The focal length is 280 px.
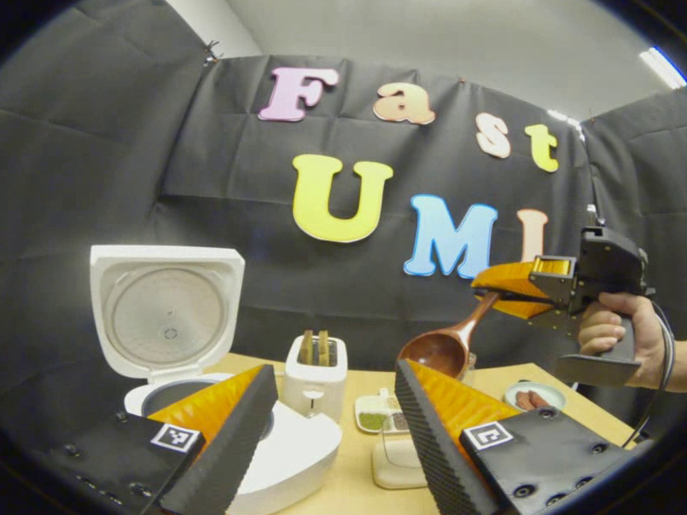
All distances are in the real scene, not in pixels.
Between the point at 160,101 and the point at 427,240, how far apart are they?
1172mm

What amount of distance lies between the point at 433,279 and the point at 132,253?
92.0 centimetres

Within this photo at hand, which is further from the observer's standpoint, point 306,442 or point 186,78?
point 186,78

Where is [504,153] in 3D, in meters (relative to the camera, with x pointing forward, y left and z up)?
(0.958, -0.712, 0.510)

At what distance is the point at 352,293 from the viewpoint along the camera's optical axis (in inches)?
37.32

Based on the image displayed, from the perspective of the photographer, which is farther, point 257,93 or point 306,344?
point 257,93

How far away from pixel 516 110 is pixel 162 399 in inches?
67.27

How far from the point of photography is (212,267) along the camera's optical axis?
0.390 metres

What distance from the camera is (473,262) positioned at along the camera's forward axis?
96.6 cm

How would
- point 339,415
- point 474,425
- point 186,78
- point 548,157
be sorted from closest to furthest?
point 474,425 → point 339,415 → point 186,78 → point 548,157

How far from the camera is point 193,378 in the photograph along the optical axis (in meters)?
0.403

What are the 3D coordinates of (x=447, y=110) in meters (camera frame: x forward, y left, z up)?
(0.951, -0.456, 0.713)

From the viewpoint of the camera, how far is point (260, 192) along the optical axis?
0.897 m

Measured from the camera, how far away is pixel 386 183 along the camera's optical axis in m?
0.953

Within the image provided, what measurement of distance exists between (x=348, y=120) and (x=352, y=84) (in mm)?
227

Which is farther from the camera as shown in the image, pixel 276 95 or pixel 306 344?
pixel 276 95

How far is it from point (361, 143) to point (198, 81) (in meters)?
0.807

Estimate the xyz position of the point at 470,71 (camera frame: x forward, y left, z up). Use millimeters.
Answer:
(1792, -1238, 1995)

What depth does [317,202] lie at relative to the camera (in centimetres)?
92.2

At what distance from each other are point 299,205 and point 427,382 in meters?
0.864

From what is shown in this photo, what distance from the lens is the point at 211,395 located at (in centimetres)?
10.1

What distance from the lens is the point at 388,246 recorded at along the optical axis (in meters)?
0.954

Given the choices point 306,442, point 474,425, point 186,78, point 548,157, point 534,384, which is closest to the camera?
point 474,425
